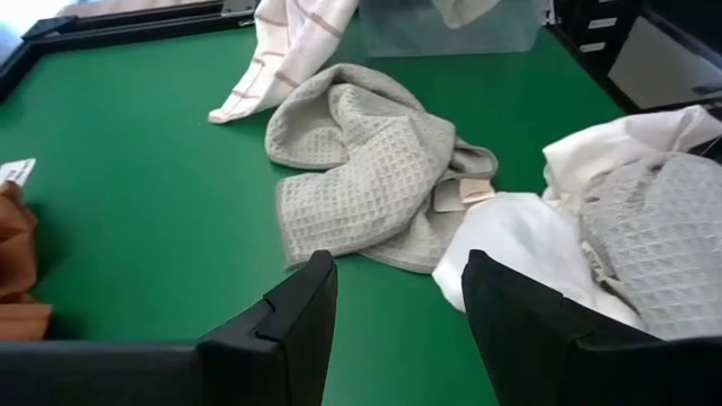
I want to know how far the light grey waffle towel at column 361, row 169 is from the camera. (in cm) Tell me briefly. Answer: Close to 29.6 cm.
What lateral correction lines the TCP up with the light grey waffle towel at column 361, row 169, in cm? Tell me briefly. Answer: Just about 1.3 cm to the left.
